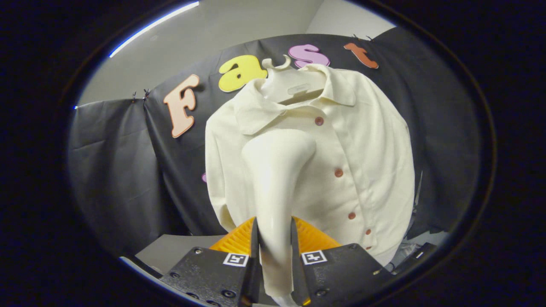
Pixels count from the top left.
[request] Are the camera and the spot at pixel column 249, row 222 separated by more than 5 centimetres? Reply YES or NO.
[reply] YES
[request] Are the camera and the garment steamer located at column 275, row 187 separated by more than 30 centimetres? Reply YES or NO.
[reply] NO
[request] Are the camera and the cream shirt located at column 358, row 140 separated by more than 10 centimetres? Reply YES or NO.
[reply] YES
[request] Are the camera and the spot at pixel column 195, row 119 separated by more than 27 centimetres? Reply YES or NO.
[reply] YES
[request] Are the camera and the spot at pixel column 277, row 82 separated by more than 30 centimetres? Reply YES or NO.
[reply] NO
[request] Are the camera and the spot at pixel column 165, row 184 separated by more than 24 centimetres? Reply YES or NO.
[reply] YES
